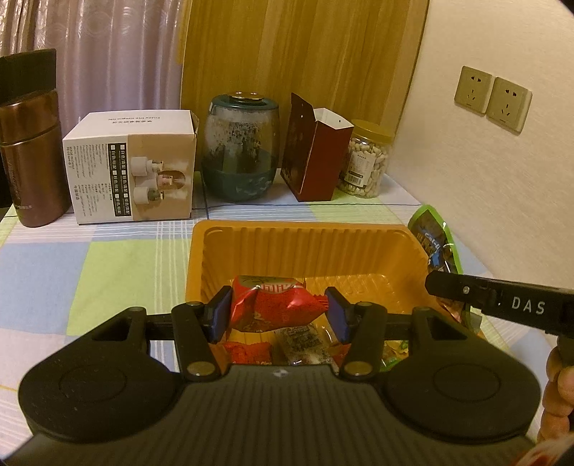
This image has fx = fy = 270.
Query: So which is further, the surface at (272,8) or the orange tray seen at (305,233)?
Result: surface at (272,8)
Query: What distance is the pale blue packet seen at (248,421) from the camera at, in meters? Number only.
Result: Pale blue packet not found
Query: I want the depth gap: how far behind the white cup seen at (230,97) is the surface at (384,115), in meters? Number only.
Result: Can't see any white cup
